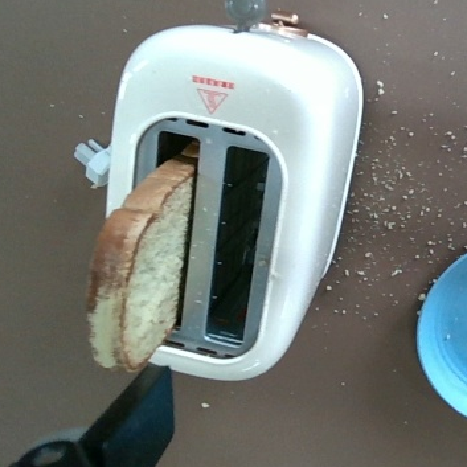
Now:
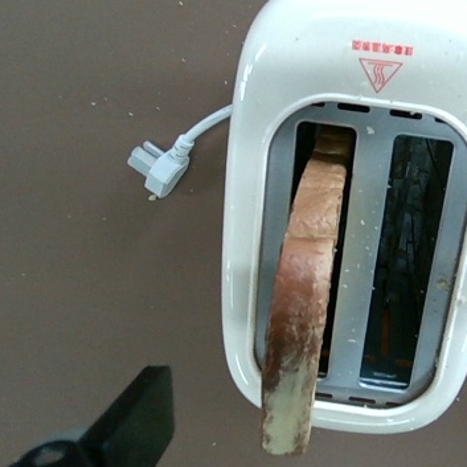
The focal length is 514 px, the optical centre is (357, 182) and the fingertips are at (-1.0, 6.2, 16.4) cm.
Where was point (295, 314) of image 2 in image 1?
[108, 259]
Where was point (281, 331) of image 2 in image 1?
[98, 270]
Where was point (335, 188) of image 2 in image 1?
[174, 180]
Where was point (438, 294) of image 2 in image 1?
[260, 269]
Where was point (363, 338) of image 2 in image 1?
[207, 300]
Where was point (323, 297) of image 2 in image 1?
[131, 249]
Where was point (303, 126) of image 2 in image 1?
[164, 134]
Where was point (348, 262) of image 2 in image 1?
[195, 239]
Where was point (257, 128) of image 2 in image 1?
[127, 133]
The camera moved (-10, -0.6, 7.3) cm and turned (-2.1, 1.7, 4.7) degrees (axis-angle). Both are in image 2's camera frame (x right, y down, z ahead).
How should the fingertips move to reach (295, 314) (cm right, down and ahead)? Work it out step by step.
In image 1: (108, 259)
Lens distortion: small
Corrected for the turn = (108, 259) rotated by (2.1, -1.7, -4.7) degrees = (97, 262)
Disparity in x = 97 - 295 = -198 px
Pixels from centre = 97 - 357 = -260 px
Depth = (focal length * move right - pixels from centre * move ahead) / disparity = (514 * (-10) - (-260) * 7.3) / (-198) = (-5140 - (-1898)) / (-198) = -3242 / (-198) = 16.4 cm
Right of the camera = (x - centre x) * depth / focal length = (295 - 357) * 16.4 / 514 = -2.0 cm
Down from the camera = (y - centre y) * depth / focal length = (314 - 182) * 16.4 / 514 = 4.2 cm
From the fingertips = (right, down, depth) - fingertips = (-2.0, 4.2, 16.4) - (-1.0, 6.2, 16.4) = (-1.0, -2.0, 0.0) cm
If I closed now, would that point be between the fingertips? no
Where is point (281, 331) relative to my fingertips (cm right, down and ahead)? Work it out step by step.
In image 1: (98, 270)
Lens distortion: small
Corrected for the turn = (98, 270) rotated by (2.1, -1.7, -4.7) degrees = (88, 274)
Disparity in x = 88 - 281 = -193 px
Pixels from centre = 88 - 357 = -269 px
Depth = (focal length * move right - pixels from centre * move ahead) / disparity = (514 * (-10) - (-269) * 7.3) / (-193) = (-5140 - (-1963.7)) / (-193) = -3176.3 / (-193) = 16.5 cm
Right of the camera = (x - centre x) * depth / focal length = (281 - 357) * 16.5 / 514 = -2.4 cm
Down from the camera = (y - centre y) * depth / focal length = (331 - 182) * 16.5 / 514 = 4.8 cm
From the fingertips = (right, down, depth) - fingertips = (-2.4, 4.8, 16.5) - (-1.0, 6.2, 16.4) = (-1.4, -1.4, 0.1) cm
If I closed now, would that point be between the fingertips? maybe
